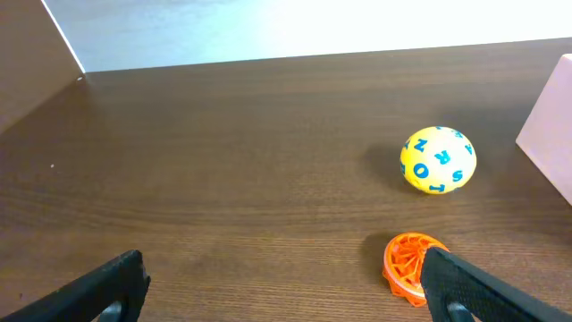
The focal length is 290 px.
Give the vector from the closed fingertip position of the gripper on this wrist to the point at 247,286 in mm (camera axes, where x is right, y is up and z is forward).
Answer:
(-33, -71, 147)

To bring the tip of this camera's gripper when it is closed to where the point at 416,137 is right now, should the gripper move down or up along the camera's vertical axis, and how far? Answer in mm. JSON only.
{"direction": "up", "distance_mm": 57}

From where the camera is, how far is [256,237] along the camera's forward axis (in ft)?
0.911

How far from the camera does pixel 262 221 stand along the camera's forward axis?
11.45 inches

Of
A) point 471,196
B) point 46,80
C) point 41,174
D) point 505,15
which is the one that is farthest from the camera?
point 46,80

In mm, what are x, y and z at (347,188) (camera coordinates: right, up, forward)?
(64, -28, 311)

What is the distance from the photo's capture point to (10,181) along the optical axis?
388 millimetres

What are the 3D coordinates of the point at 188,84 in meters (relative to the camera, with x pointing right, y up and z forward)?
(-0.189, 0.147, 0.549)

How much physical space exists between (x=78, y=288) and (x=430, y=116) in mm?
413

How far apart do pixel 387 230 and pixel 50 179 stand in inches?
16.73

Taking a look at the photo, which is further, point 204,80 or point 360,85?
point 204,80

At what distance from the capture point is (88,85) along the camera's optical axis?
23.79 inches

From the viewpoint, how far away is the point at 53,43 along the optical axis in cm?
58.8

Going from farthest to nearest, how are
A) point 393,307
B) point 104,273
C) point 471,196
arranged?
point 471,196, point 393,307, point 104,273

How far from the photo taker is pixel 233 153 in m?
0.379

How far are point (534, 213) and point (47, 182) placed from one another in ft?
1.813

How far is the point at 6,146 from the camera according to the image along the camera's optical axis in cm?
45.7

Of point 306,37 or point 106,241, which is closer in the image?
point 106,241

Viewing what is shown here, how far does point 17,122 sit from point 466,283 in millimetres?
696

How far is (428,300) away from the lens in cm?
9.2

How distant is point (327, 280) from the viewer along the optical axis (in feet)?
0.782

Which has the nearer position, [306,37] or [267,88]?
[267,88]

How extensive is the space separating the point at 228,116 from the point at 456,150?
314mm

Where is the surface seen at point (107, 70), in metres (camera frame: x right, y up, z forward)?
(-0.411, 0.209, 0.656)

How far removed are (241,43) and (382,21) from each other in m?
0.275

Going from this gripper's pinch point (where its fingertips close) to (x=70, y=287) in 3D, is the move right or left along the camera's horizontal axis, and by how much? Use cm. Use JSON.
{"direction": "left", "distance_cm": 5.1}

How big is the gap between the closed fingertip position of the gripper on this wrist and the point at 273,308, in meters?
0.154
